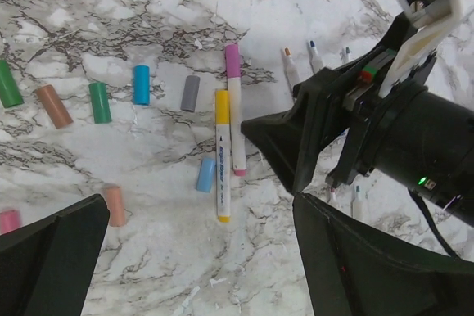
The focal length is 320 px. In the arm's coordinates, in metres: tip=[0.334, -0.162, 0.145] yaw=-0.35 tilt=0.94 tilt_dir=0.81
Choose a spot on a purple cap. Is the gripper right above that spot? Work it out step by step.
Purple cap: at (232, 49)
Going straight down, the gripper lands at: (128, 177)
Gap right in the image ≈ 0.093 m
Gap up in the image ≈ 0.114 m
Image right, in the arm's axes = (cos(yaw), sin(yaw)) = (cos(-0.35), sin(-0.35)) = (0.939, -0.343)
Image up, in the arm's axes = (-sin(yaw), cos(yaw)) = (0.343, 0.939)
Move = gap right × image right + gap up × image up = 0.093 × (0.939, -0.343) + 0.114 × (0.343, 0.939) = (0.126, 0.075) m
New position = tip + move = (0.334, -0.162) + (0.126, 0.075) = (0.460, -0.087) m
Distance to move = √(0.126² + 0.075²) = 0.147 m
Lined up (within 0.02 m)? 0.147 ≥ 0.02, so no
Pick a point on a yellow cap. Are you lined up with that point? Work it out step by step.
Yellow cap: at (222, 95)
Going straight down, the gripper lands at: (128, 177)
Gap right in the image ≈ 0.082 m
Gap up in the image ≈ 0.072 m
Image right, in the arm's axes = (cos(yaw), sin(yaw)) = (cos(-0.35), sin(-0.35)) = (0.939, -0.343)
Image up, in the arm's axes = (-sin(yaw), cos(yaw)) = (0.343, 0.939)
Move = gap right × image right + gap up × image up = 0.082 × (0.939, -0.343) + 0.072 × (0.343, 0.939) = (0.102, 0.039) m
New position = tip + move = (0.334, -0.162) + (0.102, 0.039) = (0.436, -0.123) m
Distance to move = √(0.102² + 0.039²) = 0.109 m
Lined up (within 0.02 m)? 0.109 ≥ 0.02, so no
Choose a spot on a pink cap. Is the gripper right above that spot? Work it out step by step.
Pink cap: at (9, 219)
Going straight down, the gripper lands at: (128, 177)
Gap right in the image ≈ -0.084 m
Gap up in the image ≈ -0.025 m
Image right, in the arm's axes = (cos(yaw), sin(yaw)) = (cos(-0.35), sin(-0.35)) = (0.939, -0.343)
Image up, in the arm's axes = (-sin(yaw), cos(yaw)) = (0.343, 0.939)
Move = gap right × image right + gap up × image up = -0.084 × (0.939, -0.343) + (-0.025) × (0.343, 0.939) = (-0.087, 0.005) m
New position = tip + move = (0.334, -0.162) + (-0.087, 0.005) = (0.247, -0.157) m
Distance to move = √((-0.087)² + 0.005²) = 0.087 m
Lined up (within 0.02 m)? 0.087 ≥ 0.02, so no
